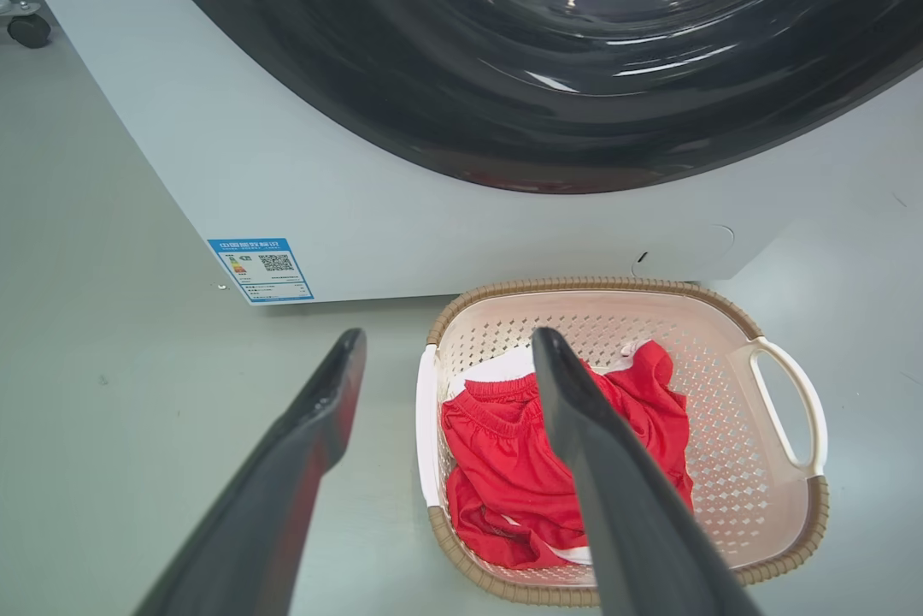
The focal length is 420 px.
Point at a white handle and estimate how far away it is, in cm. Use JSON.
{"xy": [427, 369], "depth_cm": 31.1}
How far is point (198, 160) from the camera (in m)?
0.306
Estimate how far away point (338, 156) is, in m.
0.313
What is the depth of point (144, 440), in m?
0.416
